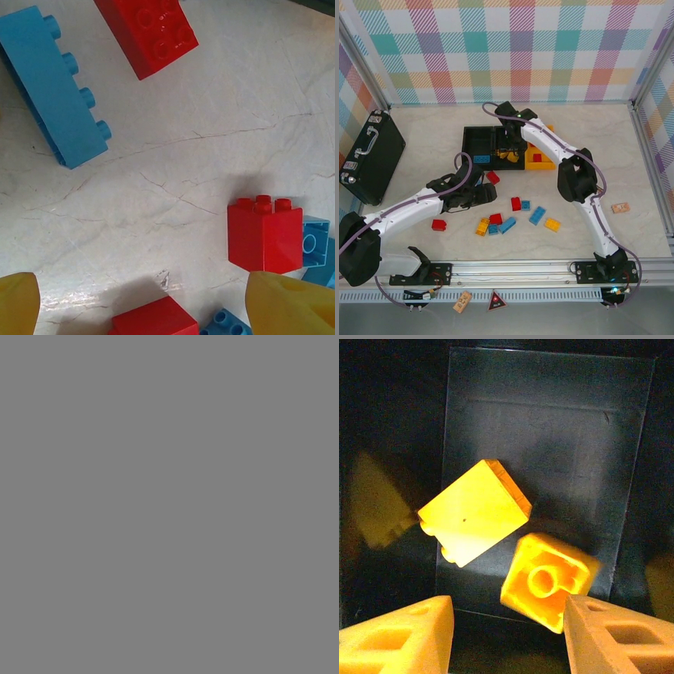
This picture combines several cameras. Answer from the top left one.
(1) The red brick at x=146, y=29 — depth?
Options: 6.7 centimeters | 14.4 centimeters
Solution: 14.4 centimeters
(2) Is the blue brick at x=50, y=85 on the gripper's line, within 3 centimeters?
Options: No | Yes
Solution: No
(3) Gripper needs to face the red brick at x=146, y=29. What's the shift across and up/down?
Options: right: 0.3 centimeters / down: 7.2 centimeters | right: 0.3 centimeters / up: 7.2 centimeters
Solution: right: 0.3 centimeters / up: 7.2 centimeters
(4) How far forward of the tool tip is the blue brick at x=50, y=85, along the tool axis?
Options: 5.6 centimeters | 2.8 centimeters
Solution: 5.6 centimeters
